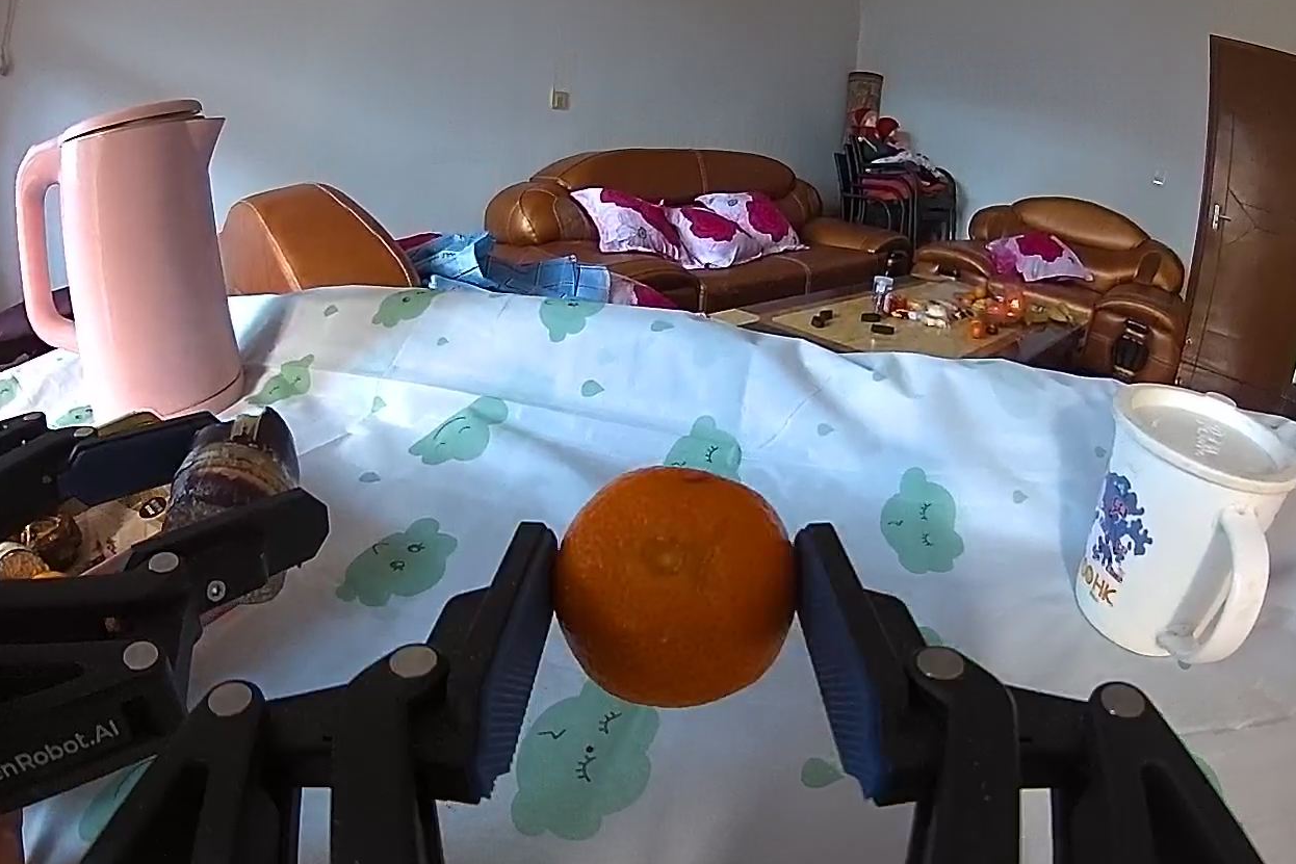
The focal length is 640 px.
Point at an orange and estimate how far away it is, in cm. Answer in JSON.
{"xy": [675, 583], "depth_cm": 10.1}
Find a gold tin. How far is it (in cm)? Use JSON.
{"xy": [134, 511], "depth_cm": 25.6}
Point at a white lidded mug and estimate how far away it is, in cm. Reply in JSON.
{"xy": [1174, 542], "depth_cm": 18.3}
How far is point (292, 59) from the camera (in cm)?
193.6
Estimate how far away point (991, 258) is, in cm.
302.9
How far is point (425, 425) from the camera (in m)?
0.376
